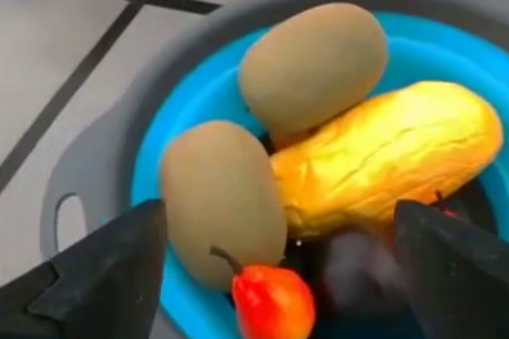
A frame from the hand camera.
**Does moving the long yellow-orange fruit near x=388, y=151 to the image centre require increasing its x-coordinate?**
No

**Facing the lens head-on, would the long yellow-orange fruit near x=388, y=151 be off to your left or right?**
Left

